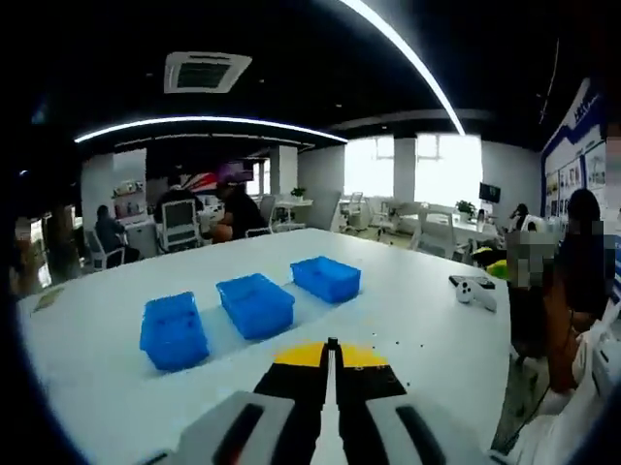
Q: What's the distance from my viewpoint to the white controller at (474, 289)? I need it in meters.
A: 0.433 meters from the camera.
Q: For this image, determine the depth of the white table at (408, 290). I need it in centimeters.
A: I'd say 53.5 centimeters.
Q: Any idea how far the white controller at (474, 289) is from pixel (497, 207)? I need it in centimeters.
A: Roughly 430.9 centimeters in a straight line.
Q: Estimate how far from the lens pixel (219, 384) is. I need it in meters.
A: I'd estimate 0.223 meters.
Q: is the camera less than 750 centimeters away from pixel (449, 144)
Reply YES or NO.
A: YES
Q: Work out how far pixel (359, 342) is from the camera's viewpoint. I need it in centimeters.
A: 34.0 centimeters or so.
